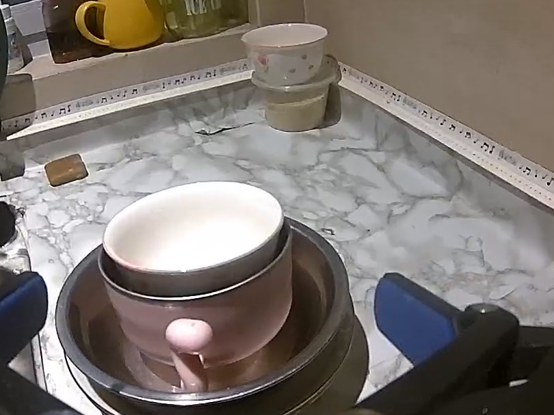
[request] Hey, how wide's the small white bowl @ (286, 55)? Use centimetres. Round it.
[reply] 10 centimetres.
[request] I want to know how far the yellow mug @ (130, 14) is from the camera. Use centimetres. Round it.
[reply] 65 centimetres.
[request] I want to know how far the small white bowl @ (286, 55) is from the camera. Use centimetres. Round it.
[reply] 61 centimetres.
